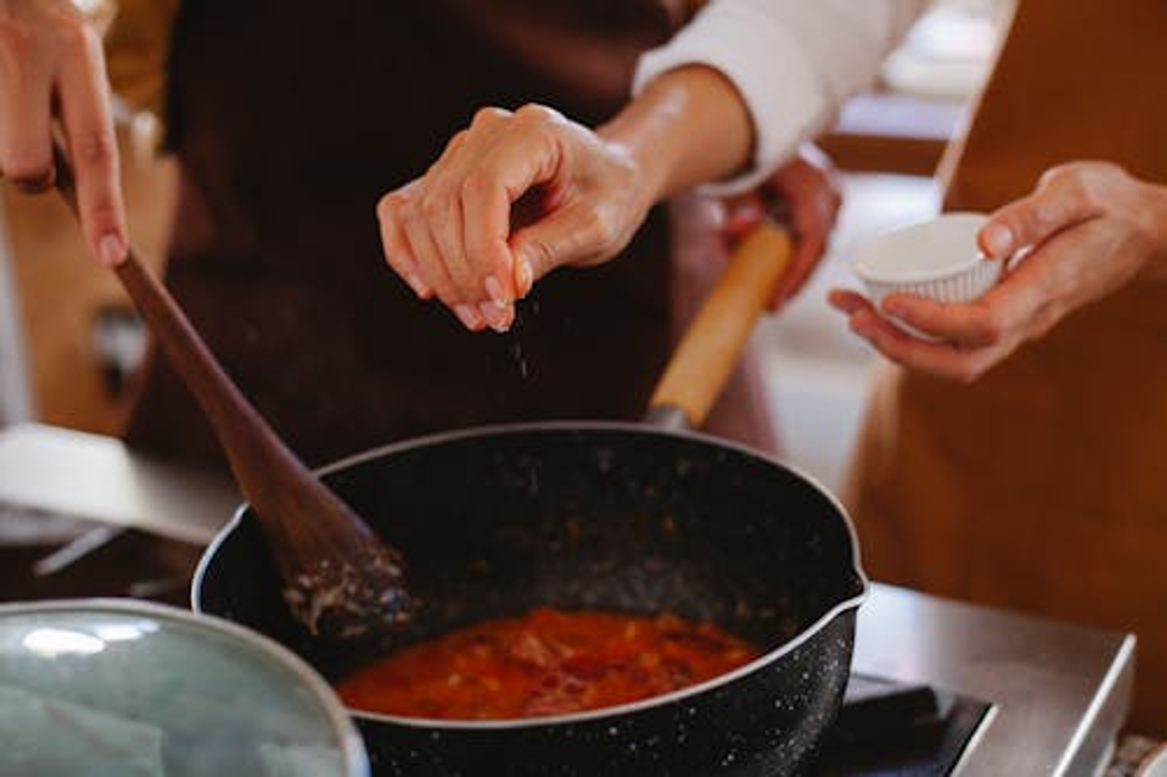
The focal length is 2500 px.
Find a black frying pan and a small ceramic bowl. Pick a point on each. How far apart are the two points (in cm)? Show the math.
Black frying pan: pixel (603, 558), depth: about 116.0 cm
Small ceramic bowl: pixel (930, 262), depth: about 110.2 cm
Difference in the image plane: about 19.7 cm
Depth difference = 116.0 - 110.2 = 5.8 cm
Distance = sqrt(difference in the image plane^2 + depth difference^2) = sqrt(19.7^2 + 5.8^2) = 20.5 cm
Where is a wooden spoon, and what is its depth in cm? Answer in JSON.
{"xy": [274, 484], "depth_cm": 102.3}
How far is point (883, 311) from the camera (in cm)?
108.4
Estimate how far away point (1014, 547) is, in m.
1.31
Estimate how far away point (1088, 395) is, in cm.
126.0
